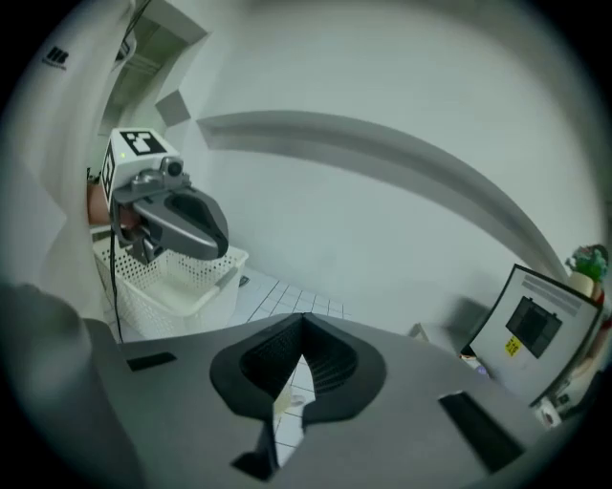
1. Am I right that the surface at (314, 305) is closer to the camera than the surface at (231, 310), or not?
no
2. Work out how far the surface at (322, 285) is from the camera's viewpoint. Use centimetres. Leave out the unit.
74.3
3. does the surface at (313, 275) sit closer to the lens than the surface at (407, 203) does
no
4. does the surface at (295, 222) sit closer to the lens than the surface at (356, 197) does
no
